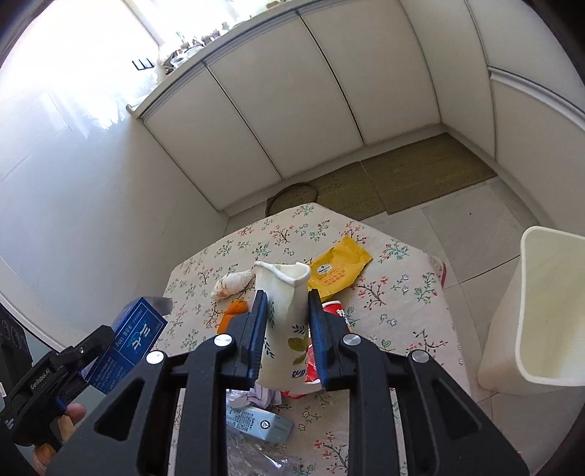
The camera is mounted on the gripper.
far object the point at (443, 192) vs the point at (287, 122) - the point at (287, 122)
3D distance between the point at (285, 196) and the point at (337, 381) - 103.8 centimeters
range to the point at (387, 94) - 69.2 centimeters
foreground pick, the point at (176, 250) vs the point at (285, 196) - the point at (176, 250)
